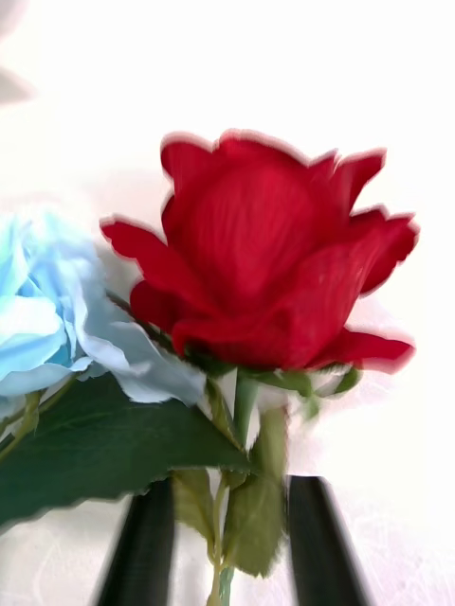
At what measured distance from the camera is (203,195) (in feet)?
0.295

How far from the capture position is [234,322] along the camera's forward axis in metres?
0.088

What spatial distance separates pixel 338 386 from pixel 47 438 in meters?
0.103

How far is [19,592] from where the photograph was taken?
14.0cm

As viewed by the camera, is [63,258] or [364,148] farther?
[364,148]

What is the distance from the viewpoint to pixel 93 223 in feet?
0.499

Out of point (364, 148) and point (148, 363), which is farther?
point (364, 148)

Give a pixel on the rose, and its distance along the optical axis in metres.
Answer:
(266, 266), 0.085 metres

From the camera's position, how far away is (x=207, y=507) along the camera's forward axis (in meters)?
0.113

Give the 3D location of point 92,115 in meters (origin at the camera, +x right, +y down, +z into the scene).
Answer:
(-0.055, -0.080, 0.156)

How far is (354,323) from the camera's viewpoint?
0.150 m

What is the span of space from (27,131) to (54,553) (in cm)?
17.0

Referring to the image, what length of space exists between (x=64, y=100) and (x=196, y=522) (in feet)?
0.559

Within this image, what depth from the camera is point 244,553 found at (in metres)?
0.104

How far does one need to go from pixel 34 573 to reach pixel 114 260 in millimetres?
124

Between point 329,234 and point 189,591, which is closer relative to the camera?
point 329,234

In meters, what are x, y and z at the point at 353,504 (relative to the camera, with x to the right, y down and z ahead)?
(0.051, 0.078, 0.144)

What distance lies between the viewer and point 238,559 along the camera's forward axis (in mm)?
105
